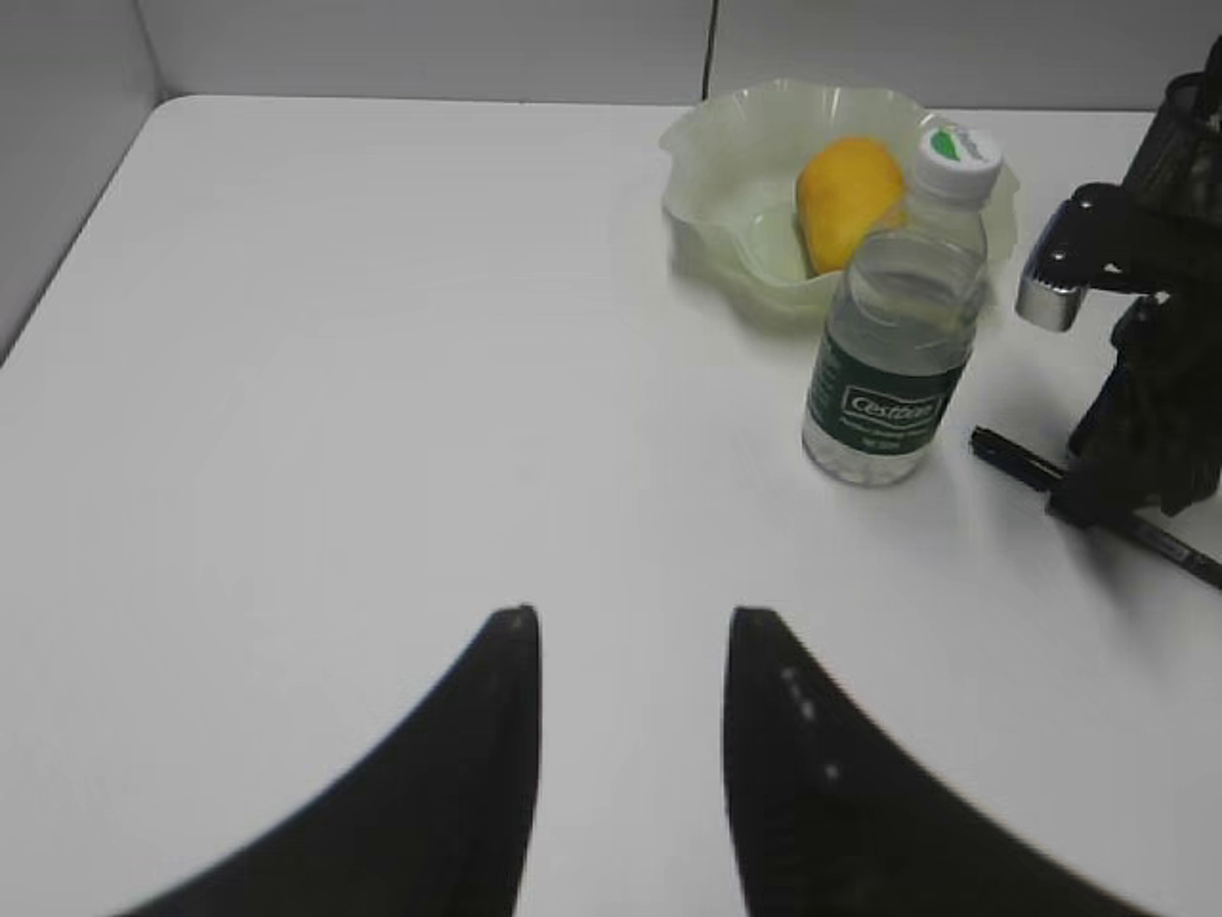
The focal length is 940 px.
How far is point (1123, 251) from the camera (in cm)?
35.2
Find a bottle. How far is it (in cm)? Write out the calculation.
Location: (905, 306)
Opposite edges: (840, 281), (974, 326)
Span in the image = √((974 - 840)² + (326 - 281)²) = 141 px
True span ≈ 5.7 cm
Distance from the camera = focal length × true span / span in the image = 940 × 5.7 / 141 = 38.0 cm
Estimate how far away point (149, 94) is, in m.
0.66
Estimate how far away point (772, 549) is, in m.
0.43
